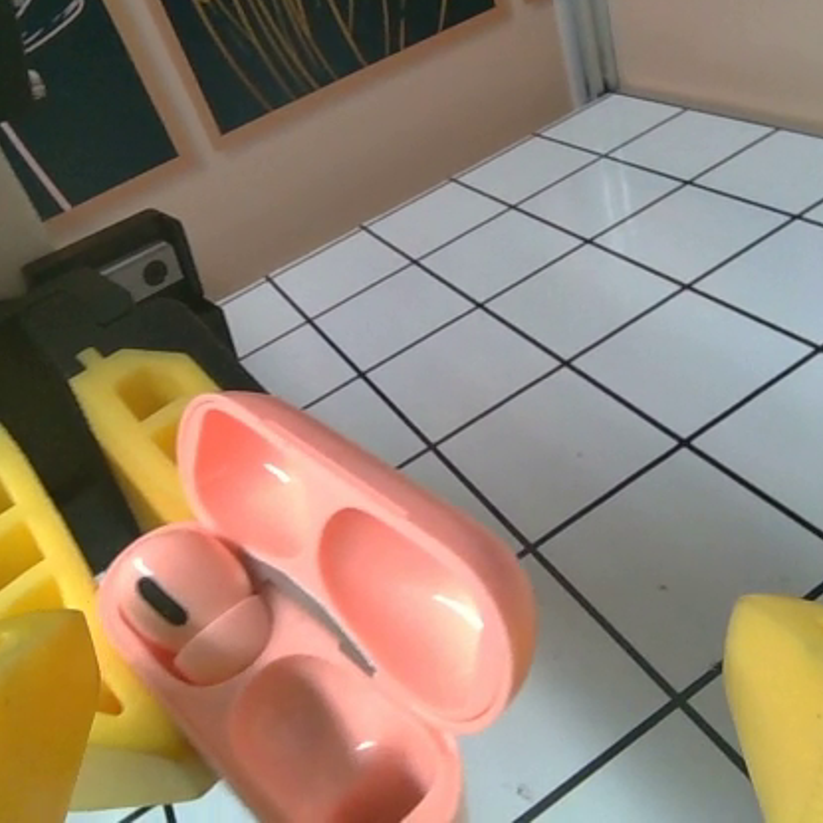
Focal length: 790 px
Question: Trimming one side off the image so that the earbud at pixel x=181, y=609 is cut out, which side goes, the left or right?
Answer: left

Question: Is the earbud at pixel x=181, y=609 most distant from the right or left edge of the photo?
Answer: right

